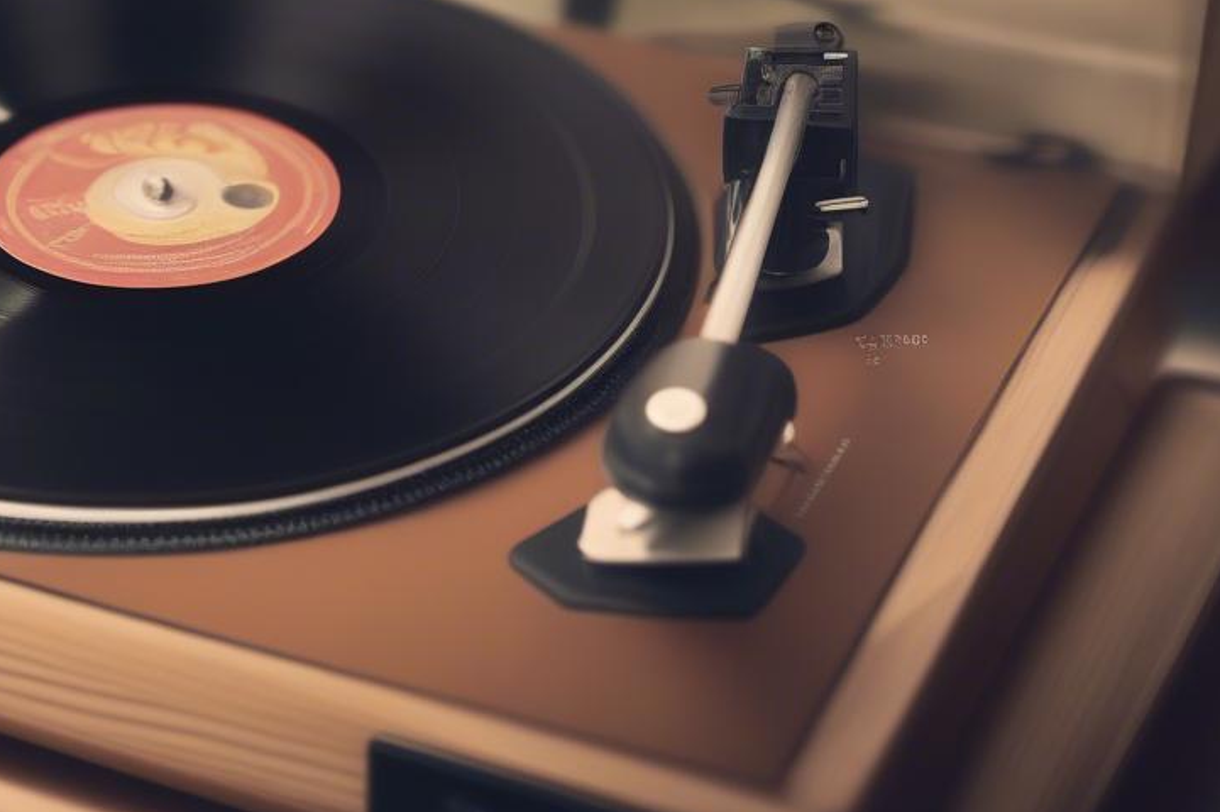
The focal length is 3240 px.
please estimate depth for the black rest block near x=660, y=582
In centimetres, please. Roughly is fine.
Around 81 cm.
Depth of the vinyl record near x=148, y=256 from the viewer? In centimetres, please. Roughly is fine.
Roughly 93 cm.
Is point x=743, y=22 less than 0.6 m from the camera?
no
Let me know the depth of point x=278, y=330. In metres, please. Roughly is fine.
The depth is 0.88 m.
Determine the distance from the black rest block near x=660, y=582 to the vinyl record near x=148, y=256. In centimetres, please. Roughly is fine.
Roughly 20 cm.
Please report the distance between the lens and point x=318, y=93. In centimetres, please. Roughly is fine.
Point x=318, y=93 sits about 102 cm away.
